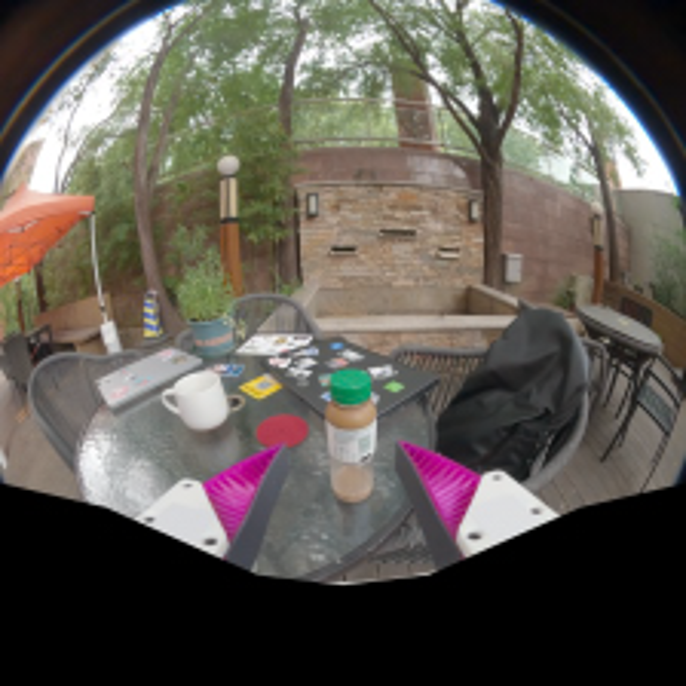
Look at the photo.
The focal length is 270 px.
> Is the 10 centimetres opening of the gripper too small for the small bottle?
A) No
B) Yes
A
> Is the white cup found to the left or right of the small bottle in this wrist-cam image?
A) right
B) left
B
> Judging by depth from the camera, is the small bottle closer or farther than the white cup?
A) closer
B) farther
A
